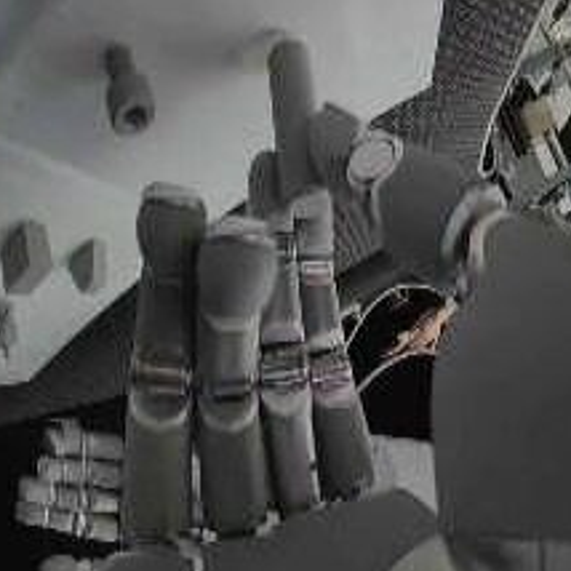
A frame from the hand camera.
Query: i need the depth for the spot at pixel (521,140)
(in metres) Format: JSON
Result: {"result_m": 1.002}
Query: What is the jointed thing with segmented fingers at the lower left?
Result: It is another robotic hand.
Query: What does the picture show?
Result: A grey robotic hand holds a plain cylinder near a pale surface with other grey parts on it, and another robotic hand is at the lower left.
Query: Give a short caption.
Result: Robot hand gripping a grey cylinder
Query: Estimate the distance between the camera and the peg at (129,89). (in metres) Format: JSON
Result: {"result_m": 0.091}
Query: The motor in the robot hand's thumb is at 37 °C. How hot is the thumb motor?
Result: 37 °C
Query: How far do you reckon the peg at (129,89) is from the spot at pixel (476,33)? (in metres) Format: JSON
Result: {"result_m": 0.188}
